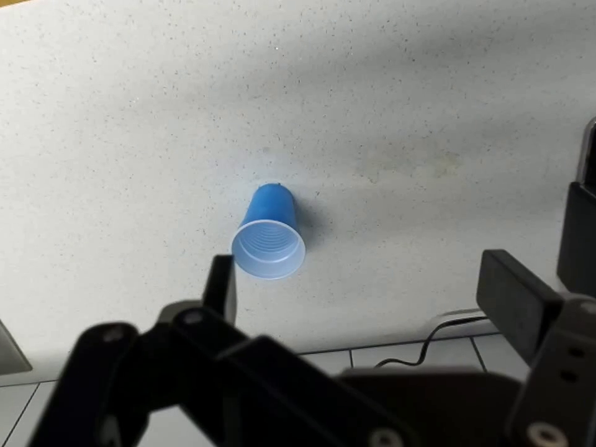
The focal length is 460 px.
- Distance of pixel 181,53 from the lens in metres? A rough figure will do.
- About 0.53 m from the camera.
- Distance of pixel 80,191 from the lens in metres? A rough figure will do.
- About 0.63 m from the camera.
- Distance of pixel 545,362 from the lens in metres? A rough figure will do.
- About 0.09 m from the camera.
